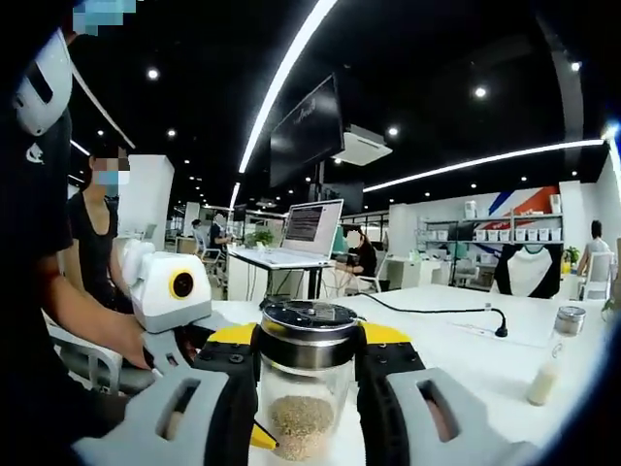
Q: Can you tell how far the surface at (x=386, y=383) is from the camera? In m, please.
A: 0.05 metres
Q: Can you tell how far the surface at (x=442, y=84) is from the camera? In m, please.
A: 1.66 metres
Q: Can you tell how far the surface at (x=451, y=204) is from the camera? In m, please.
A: 4.47 metres
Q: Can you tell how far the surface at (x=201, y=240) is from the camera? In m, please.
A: 3.60 metres
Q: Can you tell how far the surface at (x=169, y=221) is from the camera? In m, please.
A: 5.40 metres
